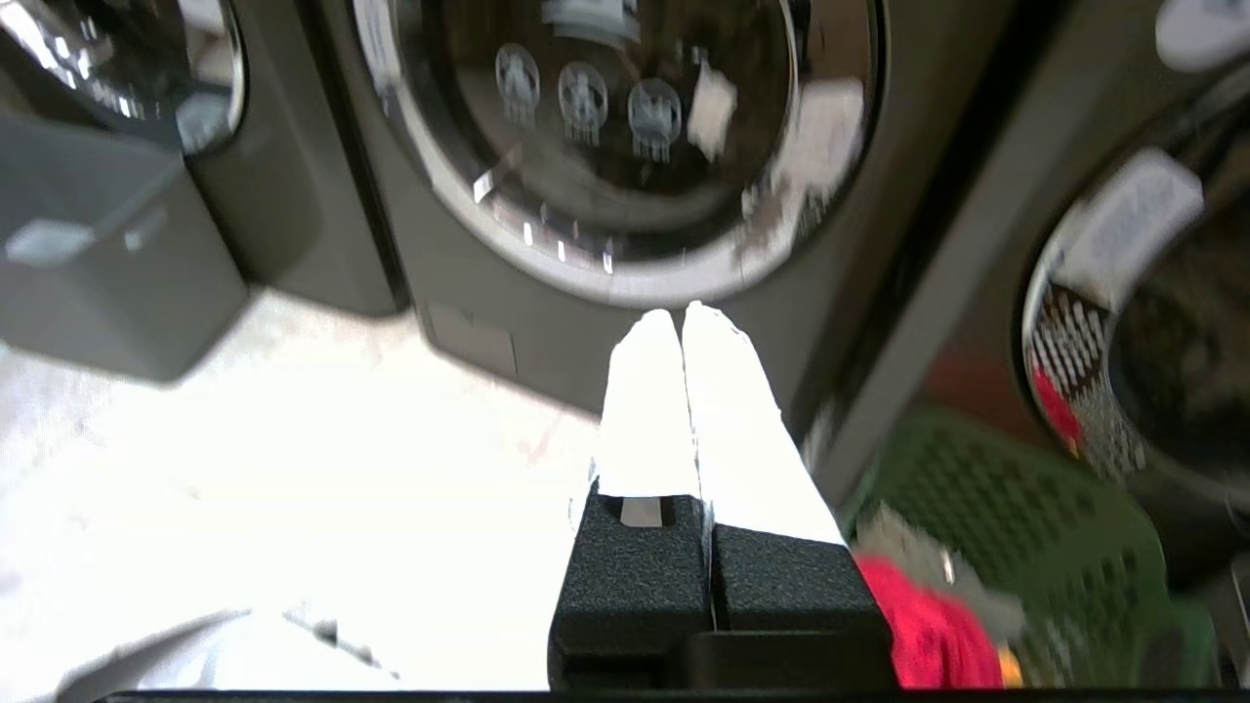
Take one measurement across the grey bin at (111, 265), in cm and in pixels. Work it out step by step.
Actual size ≈ 37.2 cm
Endpoints: (91, 365), (136, 141)
Apparent size = √((136 − 91)² + (365 − 141)²) = 228 px
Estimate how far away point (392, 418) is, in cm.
106.5
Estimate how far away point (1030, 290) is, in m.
0.587
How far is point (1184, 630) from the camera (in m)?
0.568
